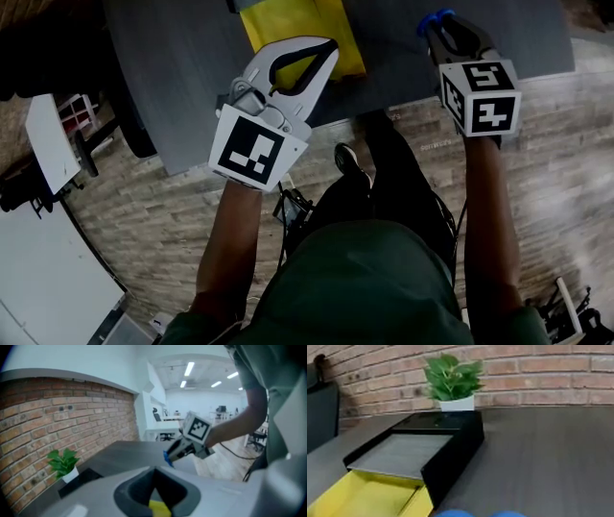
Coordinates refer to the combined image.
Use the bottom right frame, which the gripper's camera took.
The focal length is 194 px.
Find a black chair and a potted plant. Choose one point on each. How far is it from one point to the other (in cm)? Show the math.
Black chair: at (314, 417), depth ≈ 84.2 cm
Potted plant: at (454, 383), depth ≈ 50.1 cm
Difference across the image ≈ 82.3 cm
Depth difference = 84.2 - 50.1 = 34.1 cm
Distance = sqrt(difference across the image^2 + depth difference^2) = sqrt(82.3^2 + 34.1^2) = 89.1 cm
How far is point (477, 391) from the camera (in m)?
0.740
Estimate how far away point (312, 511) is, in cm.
26.0
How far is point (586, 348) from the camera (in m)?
0.567
